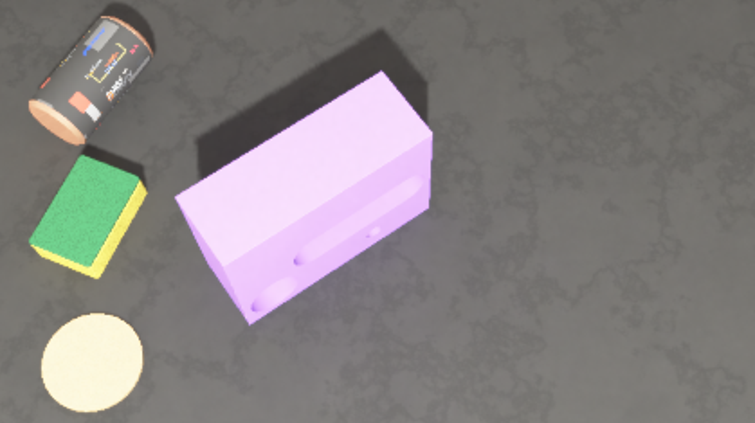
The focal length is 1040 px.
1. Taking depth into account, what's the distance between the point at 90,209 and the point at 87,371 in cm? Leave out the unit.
15.4
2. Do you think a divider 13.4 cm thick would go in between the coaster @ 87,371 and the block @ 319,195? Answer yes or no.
no
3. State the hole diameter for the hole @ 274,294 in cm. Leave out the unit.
5.2
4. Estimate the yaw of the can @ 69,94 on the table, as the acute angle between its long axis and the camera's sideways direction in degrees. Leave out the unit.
59
